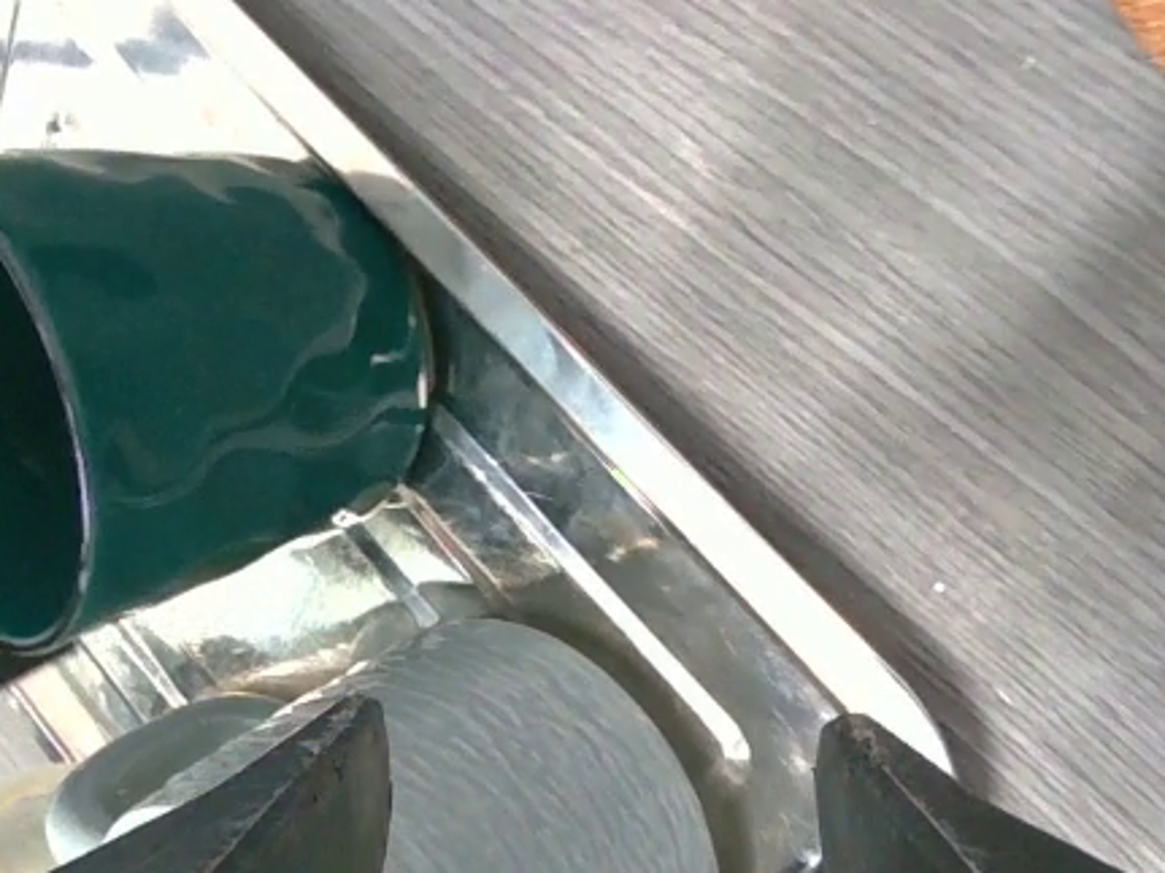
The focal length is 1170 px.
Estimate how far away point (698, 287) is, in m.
0.208
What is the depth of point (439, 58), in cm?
22.5
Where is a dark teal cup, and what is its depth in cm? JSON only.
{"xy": [125, 339], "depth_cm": 18.7}
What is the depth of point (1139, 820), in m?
0.192
